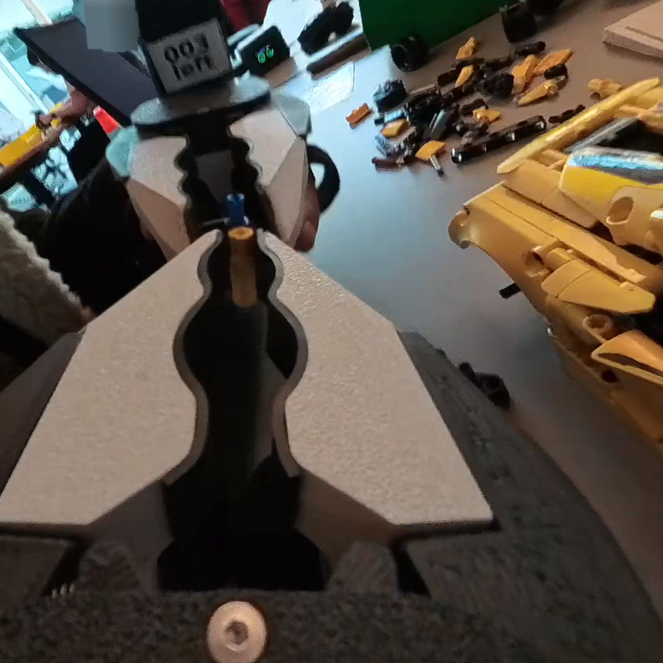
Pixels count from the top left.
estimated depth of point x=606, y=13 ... 39 cm.
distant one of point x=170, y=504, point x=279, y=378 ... Point x=279, y=378.
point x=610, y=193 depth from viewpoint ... 17 cm.
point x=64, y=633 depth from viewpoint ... 5 cm.
